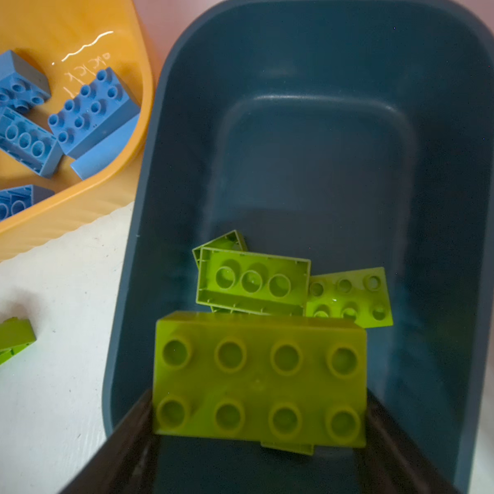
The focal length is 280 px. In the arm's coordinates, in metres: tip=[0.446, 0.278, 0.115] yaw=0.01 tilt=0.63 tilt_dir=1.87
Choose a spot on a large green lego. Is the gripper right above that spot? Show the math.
Large green lego: at (258, 376)
Going straight down, the gripper lands at: (247, 404)
Offset right in the image ≈ 0.006 m
Offset up in the image ≈ 0.013 m
Image right, in the arm's axes = (cos(yaw), sin(yaw)) = (cos(0.01), sin(0.01)) = (1.000, 0.010)
Image up, in the arm's axes = (-sin(yaw), cos(yaw)) = (-0.010, 1.000)
Move = offset right × image right + offset up × image up = 0.006 × (1.000, 0.010) + 0.013 × (-0.010, 1.000) = (0.006, 0.013) m
New position = tip + move = (0.446, 0.278) + (0.006, 0.013) = (0.452, 0.291) m
Distance to move = √(0.006² + 0.013²) = 0.014 m
Lined up (within 0.02 m)? 0.014 < 0.02, so yes
